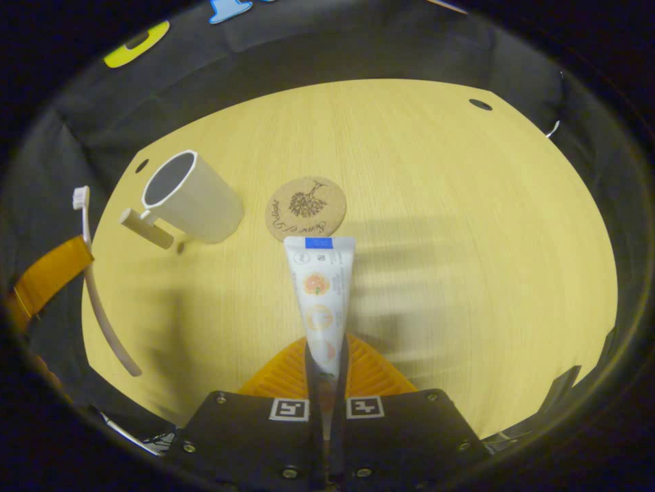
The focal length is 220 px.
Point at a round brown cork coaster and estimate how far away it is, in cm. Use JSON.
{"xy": [305, 212], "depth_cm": 22.6}
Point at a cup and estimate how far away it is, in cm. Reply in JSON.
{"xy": [190, 197], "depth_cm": 17.0}
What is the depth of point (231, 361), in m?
0.181
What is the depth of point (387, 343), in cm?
16.5
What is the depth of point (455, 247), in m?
0.186
